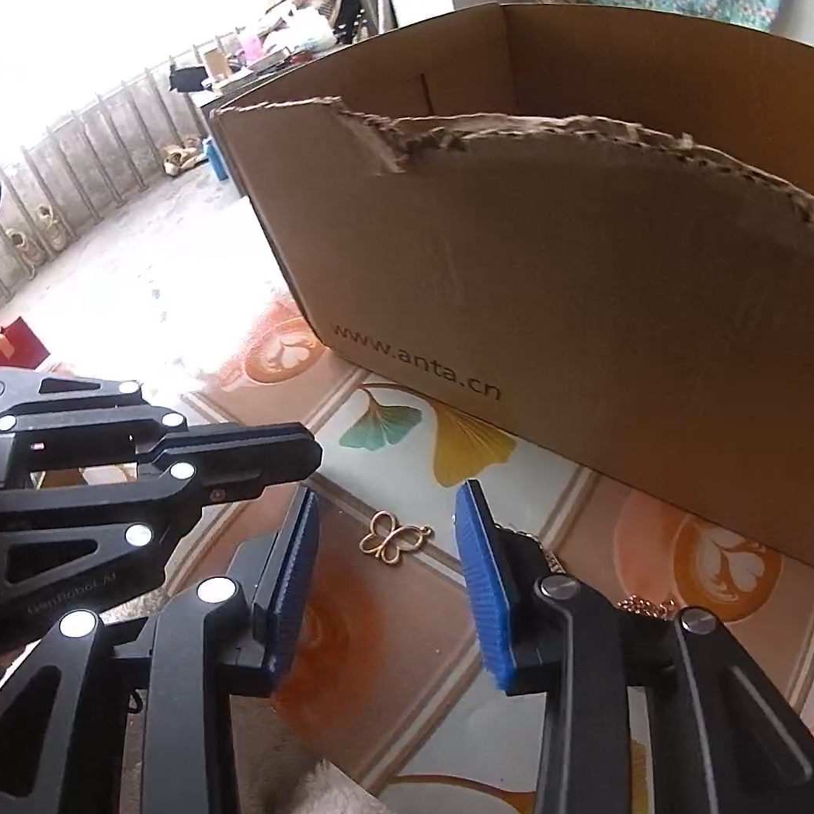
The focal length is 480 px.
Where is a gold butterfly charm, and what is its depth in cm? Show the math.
Pixel: (394, 537)
Endpoints: (367, 531), (420, 550)
Size in the image = sqrt((420 - 367)^2 + (550 - 531)^2) = 56 px
Actual size: about 1.8 cm
Distance from the camera = focal length * actual size / size in the image = 480 * 1.8 / 56 = 15.4 cm
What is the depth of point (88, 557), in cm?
9.0
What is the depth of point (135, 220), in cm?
180.5
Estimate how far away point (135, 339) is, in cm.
25.9
